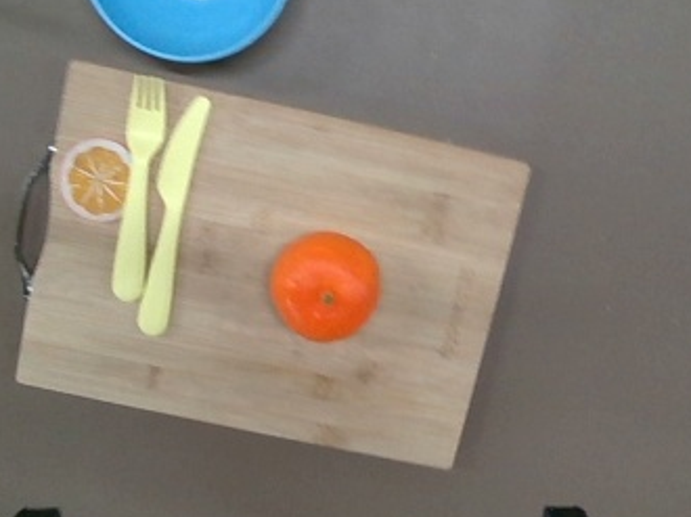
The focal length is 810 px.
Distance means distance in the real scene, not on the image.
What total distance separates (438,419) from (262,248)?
0.601ft

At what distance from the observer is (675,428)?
630 mm

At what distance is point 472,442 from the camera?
0.627 metres

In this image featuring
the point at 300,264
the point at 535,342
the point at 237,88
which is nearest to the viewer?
the point at 300,264

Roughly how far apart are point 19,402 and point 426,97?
374mm

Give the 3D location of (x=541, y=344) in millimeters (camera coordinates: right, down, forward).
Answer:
(147, 64, 613)

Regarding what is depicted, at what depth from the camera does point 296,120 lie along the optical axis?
0.562m

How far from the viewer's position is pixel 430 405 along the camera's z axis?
607 millimetres

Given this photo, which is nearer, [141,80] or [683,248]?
[141,80]

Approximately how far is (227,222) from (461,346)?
0.193m

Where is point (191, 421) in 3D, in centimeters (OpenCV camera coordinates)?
(-11.5, 12.2, 61.5)

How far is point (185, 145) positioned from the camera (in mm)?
561

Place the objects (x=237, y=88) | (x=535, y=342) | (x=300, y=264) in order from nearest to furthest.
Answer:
(x=300, y=264) < (x=237, y=88) < (x=535, y=342)

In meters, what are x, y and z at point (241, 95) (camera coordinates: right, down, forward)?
(-0.073, -0.116, 0.571)

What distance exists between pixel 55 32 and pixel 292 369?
0.291m

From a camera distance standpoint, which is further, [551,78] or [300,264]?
[551,78]

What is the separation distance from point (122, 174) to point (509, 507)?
0.386 meters

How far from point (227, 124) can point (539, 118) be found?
0.223m

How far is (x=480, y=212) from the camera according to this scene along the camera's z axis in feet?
1.897

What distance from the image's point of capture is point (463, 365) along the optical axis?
1.975ft

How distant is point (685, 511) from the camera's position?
64.5cm

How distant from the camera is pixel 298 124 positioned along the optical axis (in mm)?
563

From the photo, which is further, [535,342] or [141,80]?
[535,342]
